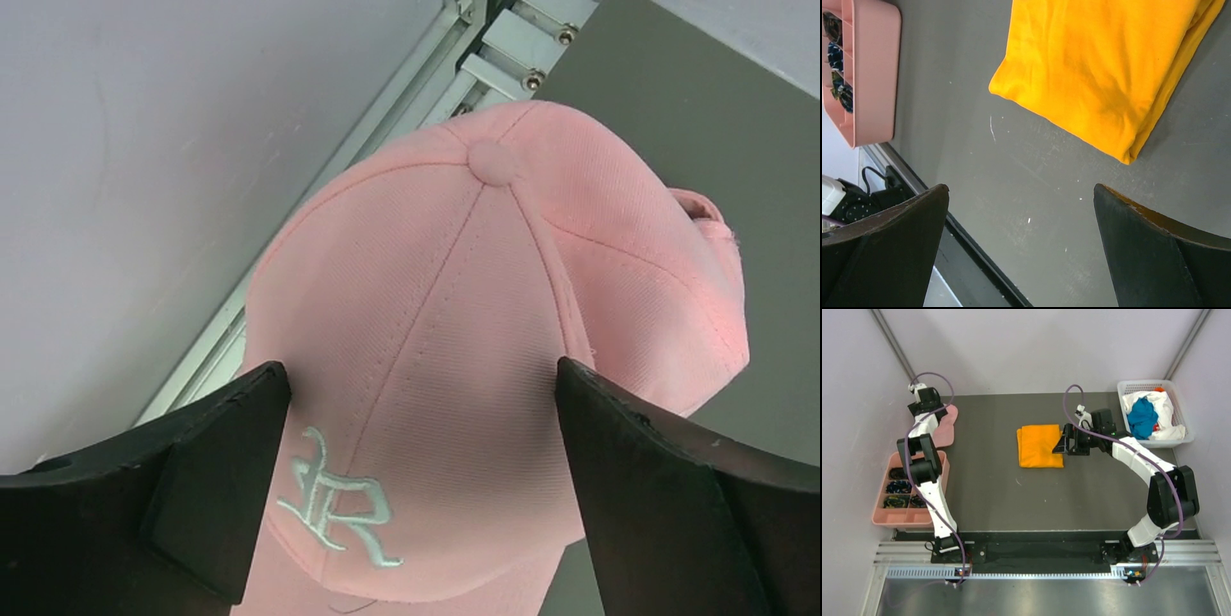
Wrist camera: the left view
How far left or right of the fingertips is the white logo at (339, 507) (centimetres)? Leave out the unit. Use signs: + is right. -2
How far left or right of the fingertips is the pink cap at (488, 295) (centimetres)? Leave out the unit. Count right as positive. +2
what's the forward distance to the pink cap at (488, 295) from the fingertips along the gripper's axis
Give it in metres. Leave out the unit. 0.01
